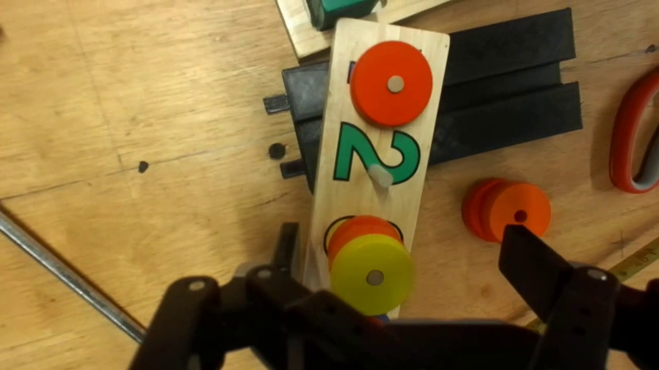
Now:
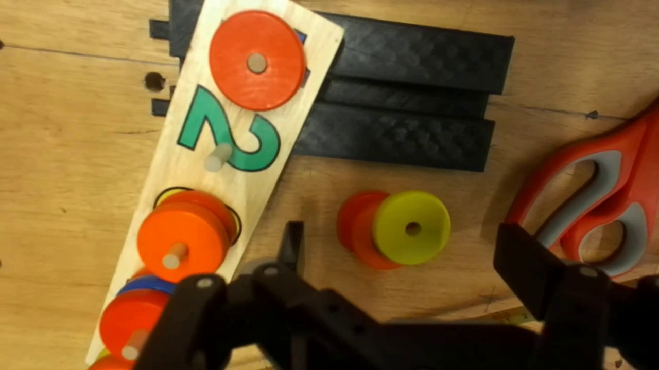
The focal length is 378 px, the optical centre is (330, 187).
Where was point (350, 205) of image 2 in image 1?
[475, 198]
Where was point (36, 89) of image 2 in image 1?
[182, 192]
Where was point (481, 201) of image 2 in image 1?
[583, 156]
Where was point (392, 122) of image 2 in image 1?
[495, 110]
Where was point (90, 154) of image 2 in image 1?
[238, 233]
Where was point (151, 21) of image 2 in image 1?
[265, 101]
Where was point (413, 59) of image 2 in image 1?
[494, 54]
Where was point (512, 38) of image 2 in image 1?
[568, 8]
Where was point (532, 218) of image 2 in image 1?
[634, 155]
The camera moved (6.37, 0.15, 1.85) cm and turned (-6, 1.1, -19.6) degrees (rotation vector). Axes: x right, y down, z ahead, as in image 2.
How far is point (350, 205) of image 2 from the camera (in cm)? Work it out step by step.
Same point in image 1: (475, 198)
Lens distortion: small
Corrected for the turn = (475, 198) rotated by (6, -1.1, 19.6) degrees = (461, 206)
Disparity in x = 461 - 350 = 111 px
Pixels from centre = 461 - 330 = 131 px
Depth = (focal length · move right - pixels from centre · move ahead) / disparity = (378 · 6.37 - 131 · 1.85) / 111 = (2407.86 - 242.35) / 111 = 2165.51 / 111 = 19.5 cm
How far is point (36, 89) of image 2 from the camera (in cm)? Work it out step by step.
Same point in image 1: (182, 192)
Lens distortion: small
Corrected for the turn = (182, 192) rotated by (6, -1.1, 19.6) degrees = (186, 101)
Disparity in x = 186 - 36 = 150 px
Pixels from centre = 186 - 330 = -144 px
Depth = (focal length · move right - pixels from centre · move ahead) / disparity = (378 · 6.37 - (-144) · 1.85) / 150 = (2407.86 - (-266.4)) / 150 = 2674.26 / 150 = 17.8 cm
